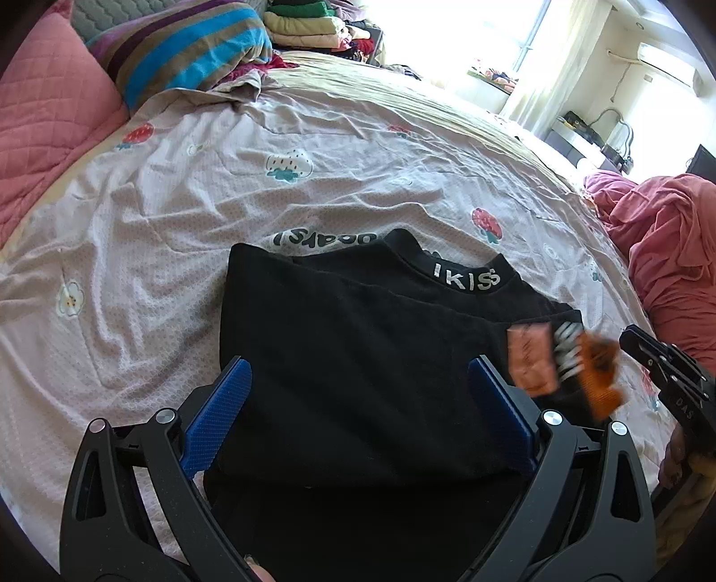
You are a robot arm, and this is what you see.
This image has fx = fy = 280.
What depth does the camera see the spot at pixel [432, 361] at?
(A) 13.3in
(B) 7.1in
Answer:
(B) 7.1in
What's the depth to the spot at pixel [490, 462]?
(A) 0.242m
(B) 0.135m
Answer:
(B) 0.135m
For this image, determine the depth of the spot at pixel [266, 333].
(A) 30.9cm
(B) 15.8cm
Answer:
(B) 15.8cm
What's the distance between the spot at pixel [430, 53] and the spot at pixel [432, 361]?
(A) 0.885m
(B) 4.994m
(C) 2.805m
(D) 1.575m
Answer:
(C) 2.805m
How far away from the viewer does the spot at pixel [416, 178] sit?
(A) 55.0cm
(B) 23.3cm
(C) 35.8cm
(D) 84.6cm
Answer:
(C) 35.8cm
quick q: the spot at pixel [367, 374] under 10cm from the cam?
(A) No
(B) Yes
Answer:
(A) No
